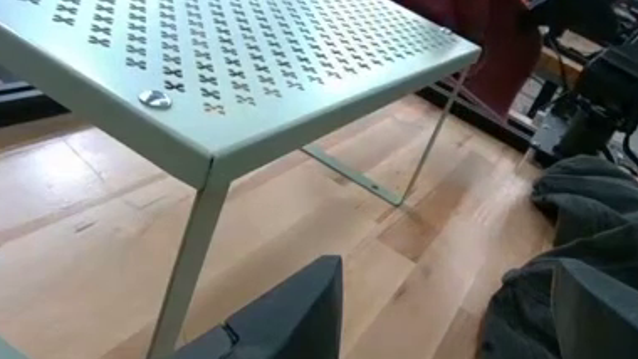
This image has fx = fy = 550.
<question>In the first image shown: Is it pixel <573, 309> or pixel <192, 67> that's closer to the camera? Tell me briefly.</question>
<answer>pixel <573, 309></answer>
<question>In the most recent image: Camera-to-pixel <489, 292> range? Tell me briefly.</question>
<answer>It's about 417 mm away.</answer>
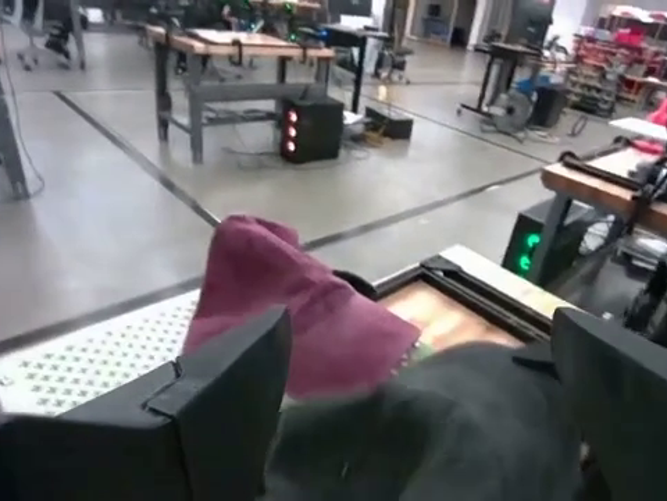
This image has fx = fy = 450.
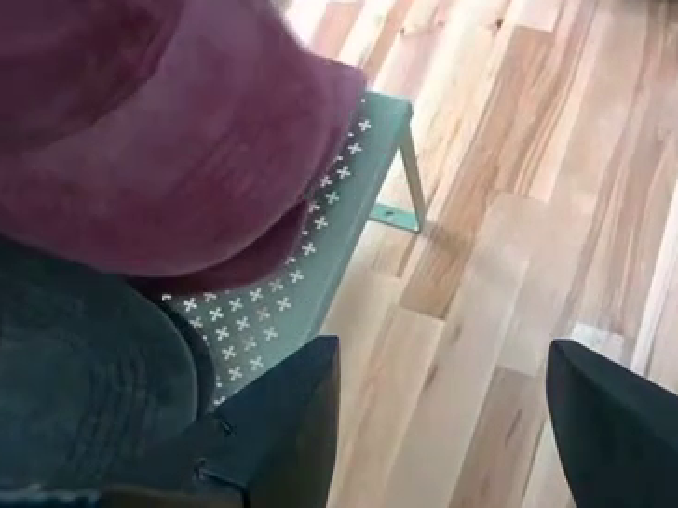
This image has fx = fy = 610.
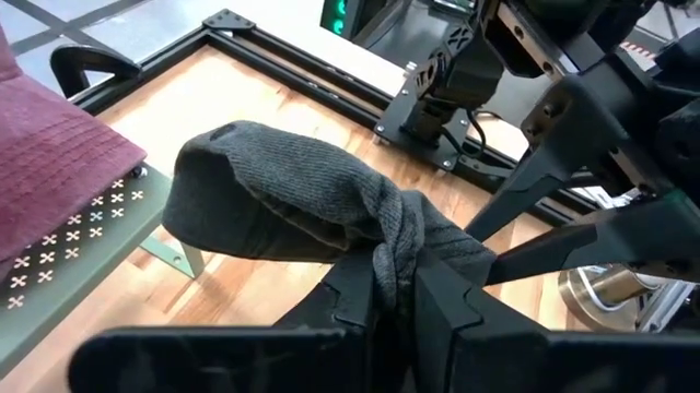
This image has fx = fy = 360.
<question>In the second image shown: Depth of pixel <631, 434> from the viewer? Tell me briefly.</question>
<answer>About 71 mm from the camera.</answer>
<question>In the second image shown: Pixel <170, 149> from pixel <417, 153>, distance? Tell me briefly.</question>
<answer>~2310 mm</answer>
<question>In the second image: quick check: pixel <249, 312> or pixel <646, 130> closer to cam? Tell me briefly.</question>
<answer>Going with pixel <249, 312>.</answer>
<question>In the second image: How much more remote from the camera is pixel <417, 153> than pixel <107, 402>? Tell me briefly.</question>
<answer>Around 4485 mm deeper.</answer>
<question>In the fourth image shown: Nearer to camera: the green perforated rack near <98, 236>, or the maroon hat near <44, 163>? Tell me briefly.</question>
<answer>I'd say the maroon hat.</answer>
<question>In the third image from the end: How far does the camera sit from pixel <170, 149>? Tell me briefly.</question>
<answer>The depth is 3773 mm.</answer>
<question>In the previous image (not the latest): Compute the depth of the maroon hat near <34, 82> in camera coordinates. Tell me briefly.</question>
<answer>191 mm, roughly.</answer>
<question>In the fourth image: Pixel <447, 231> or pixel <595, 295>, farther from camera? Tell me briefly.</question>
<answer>It's pixel <595, 295>.</answer>
